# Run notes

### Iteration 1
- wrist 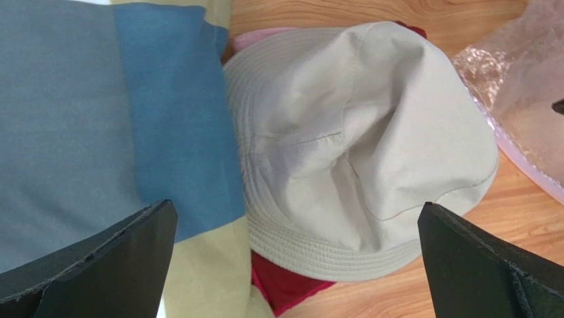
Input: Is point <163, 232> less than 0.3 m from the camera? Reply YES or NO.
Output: YES

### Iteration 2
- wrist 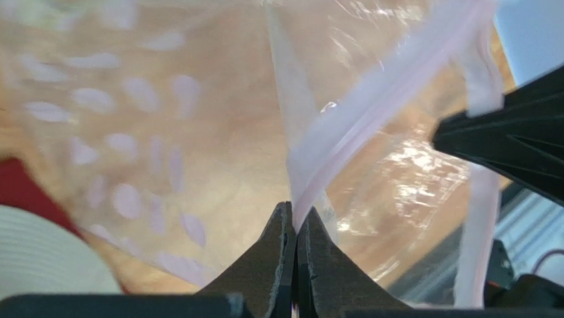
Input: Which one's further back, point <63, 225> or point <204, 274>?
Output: point <204, 274>
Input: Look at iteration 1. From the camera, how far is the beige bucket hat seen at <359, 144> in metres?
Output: 0.335
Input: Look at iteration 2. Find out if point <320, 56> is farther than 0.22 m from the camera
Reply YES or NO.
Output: YES

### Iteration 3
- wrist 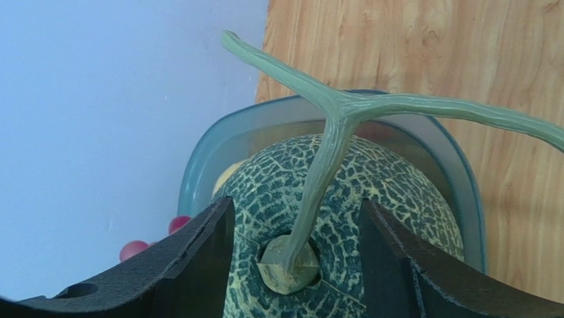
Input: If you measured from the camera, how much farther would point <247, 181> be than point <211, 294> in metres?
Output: 0.066

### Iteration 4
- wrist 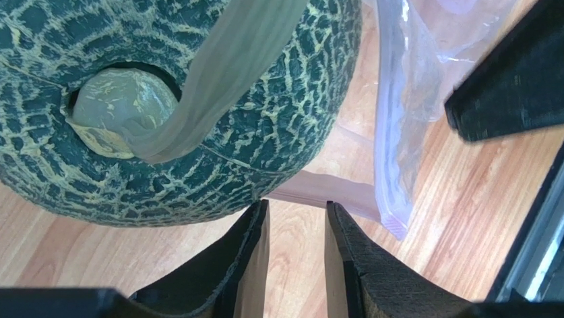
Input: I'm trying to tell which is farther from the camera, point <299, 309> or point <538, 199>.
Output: point <538, 199>

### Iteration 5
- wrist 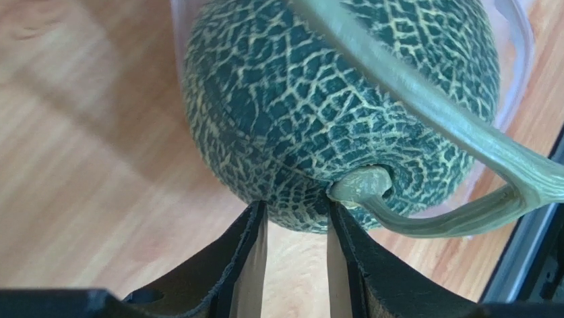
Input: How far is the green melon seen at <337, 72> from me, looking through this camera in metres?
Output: 0.125
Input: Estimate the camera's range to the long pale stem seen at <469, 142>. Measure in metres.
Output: 0.094

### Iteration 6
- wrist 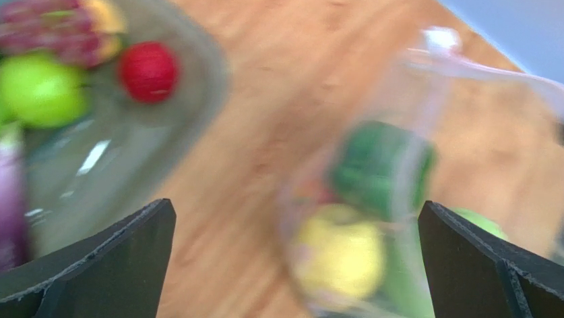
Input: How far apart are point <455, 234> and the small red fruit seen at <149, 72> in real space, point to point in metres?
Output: 0.411
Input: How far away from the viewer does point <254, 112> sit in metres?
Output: 0.543
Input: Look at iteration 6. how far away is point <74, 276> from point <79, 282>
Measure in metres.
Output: 0.002
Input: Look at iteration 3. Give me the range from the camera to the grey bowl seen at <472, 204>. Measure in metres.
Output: 0.196
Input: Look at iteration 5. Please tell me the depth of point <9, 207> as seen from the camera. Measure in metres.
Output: 0.176
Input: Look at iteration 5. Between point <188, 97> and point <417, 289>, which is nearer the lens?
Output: point <417, 289>
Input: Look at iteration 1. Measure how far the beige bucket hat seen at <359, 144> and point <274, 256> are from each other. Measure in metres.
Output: 0.140
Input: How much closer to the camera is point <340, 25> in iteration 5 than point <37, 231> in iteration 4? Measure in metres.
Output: 0.071
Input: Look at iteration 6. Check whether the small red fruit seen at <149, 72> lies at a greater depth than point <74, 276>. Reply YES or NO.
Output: YES
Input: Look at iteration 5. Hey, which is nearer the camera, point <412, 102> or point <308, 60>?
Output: point <412, 102>
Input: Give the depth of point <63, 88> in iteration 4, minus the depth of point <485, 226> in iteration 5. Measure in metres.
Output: -0.023
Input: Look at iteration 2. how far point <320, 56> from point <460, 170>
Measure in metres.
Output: 0.260
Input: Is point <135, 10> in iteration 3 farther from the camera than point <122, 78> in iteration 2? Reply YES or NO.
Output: NO
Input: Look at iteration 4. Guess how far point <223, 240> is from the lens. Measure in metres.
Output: 0.106
